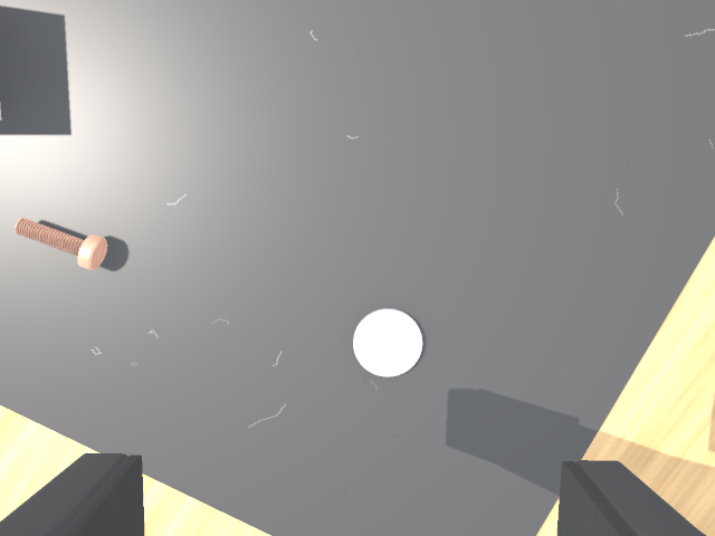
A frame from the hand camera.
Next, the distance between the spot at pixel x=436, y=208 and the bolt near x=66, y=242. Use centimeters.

12.2 cm.

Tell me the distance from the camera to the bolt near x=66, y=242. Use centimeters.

18.6 cm.

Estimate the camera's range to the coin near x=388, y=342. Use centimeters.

19.5 cm.

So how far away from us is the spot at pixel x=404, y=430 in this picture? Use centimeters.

20.1 cm.

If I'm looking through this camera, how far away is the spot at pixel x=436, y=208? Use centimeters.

19.1 cm.

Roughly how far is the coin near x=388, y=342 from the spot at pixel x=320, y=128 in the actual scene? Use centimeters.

7.5 cm.

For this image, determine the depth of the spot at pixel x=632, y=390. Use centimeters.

20.0 cm.

